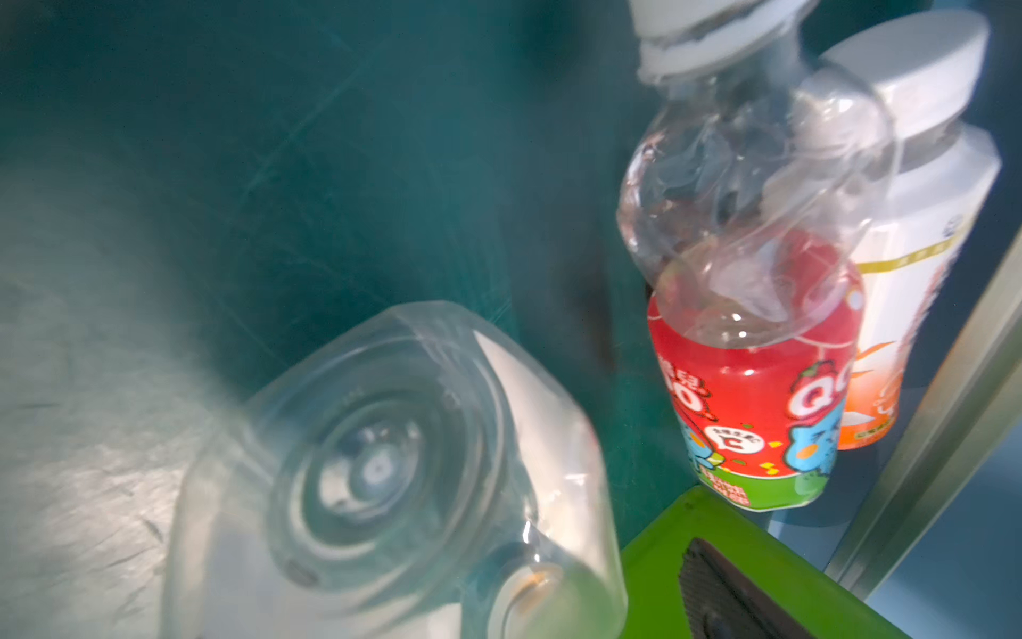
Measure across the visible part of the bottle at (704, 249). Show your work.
True size ~ 6.4 cm
Edge pixels: (626, 245), (849, 259)
Size in the image = sqrt((849 - 626)**2 + (259 - 245)**2) = 223 px
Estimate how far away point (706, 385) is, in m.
0.120
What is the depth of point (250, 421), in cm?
9.1
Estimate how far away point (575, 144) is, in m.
0.105
